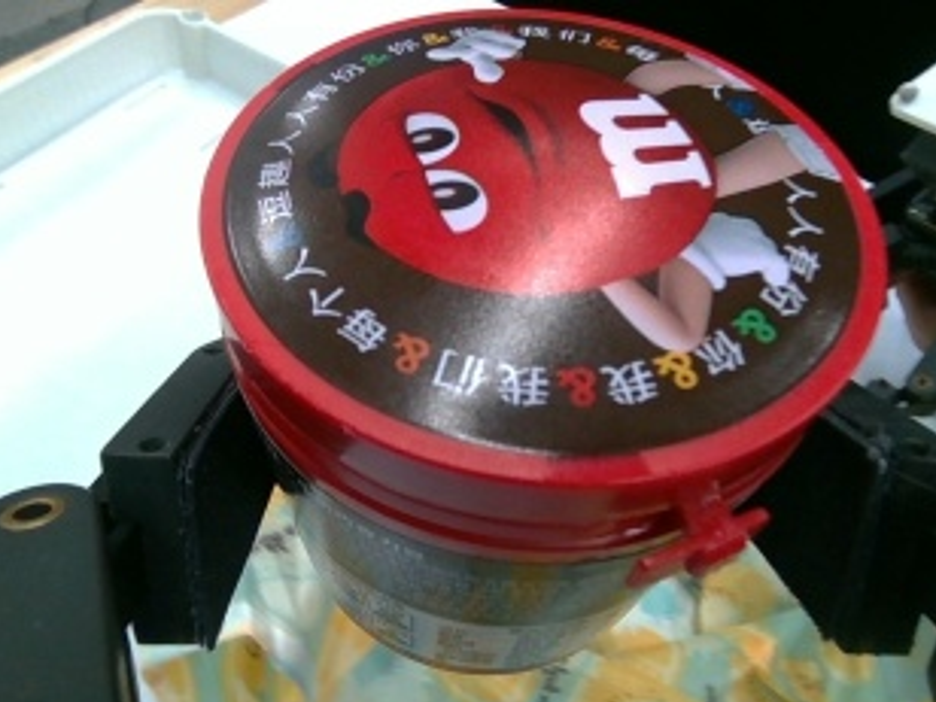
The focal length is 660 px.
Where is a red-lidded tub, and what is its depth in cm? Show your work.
Pixel: (545, 235)
Endpoints: (270, 439), (839, 155)
Size in the image = sqrt((839 - 270)^2 + (439 - 155)^2) = 636 px
Real size ≈ 6.8 cm
Depth = focal length * real size / size in the image = 660 * 6.8 / 636 = 7.1 cm
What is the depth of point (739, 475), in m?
0.056
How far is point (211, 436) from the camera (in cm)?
7.6
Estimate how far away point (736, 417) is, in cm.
5.5
